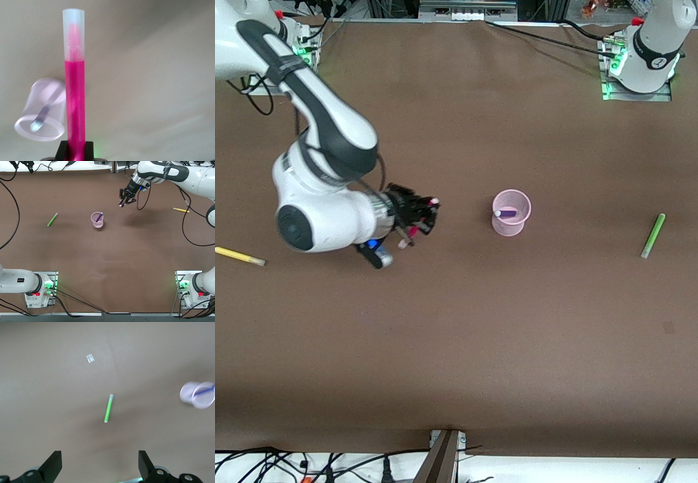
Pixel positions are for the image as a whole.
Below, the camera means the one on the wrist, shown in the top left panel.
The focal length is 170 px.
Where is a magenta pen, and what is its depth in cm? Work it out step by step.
Location: (74, 89)
Edge pixels: (65, 89), (85, 89)
Span in pixels = 85 - 65 = 20 px
Physical span: about 1.5 cm
Depth = focal length * physical span / span in pixels = 170 * 1.5 / 20 = 12.8 cm
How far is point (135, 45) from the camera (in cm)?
27.9
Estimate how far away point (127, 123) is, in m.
0.46
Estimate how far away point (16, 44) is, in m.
0.29
